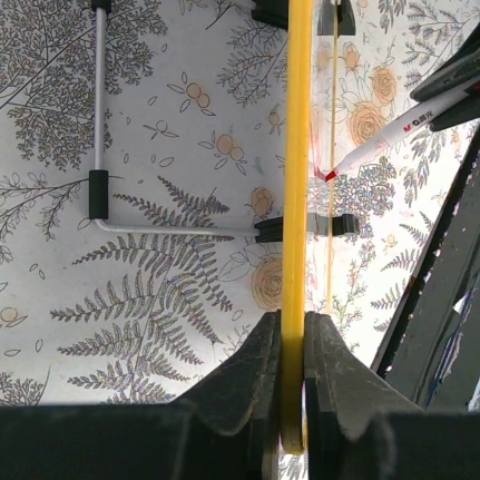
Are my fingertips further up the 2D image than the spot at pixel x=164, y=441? Yes
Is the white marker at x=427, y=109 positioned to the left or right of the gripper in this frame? Right
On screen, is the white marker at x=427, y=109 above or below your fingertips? Above
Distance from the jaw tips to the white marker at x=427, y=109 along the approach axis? 11.7 centimeters
